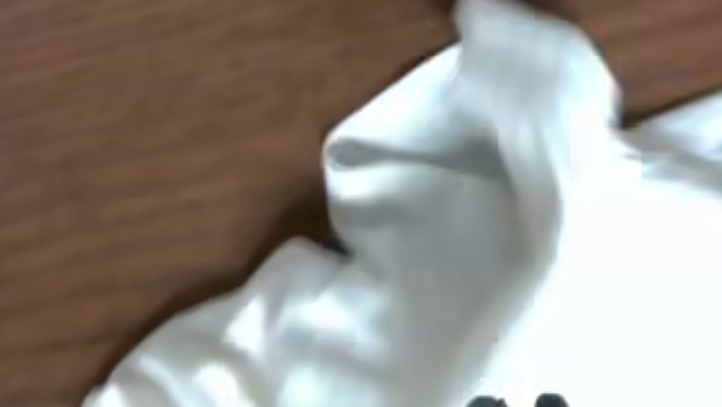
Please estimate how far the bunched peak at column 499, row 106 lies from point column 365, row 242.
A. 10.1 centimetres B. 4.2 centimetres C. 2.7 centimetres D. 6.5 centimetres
D.
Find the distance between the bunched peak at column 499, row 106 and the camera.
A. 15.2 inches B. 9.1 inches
B.
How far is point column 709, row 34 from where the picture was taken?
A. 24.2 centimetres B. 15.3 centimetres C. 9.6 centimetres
A.
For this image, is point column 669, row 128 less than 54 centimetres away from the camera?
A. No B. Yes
B.
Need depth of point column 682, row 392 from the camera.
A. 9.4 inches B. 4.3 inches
A.
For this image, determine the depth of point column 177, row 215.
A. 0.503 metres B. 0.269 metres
B.
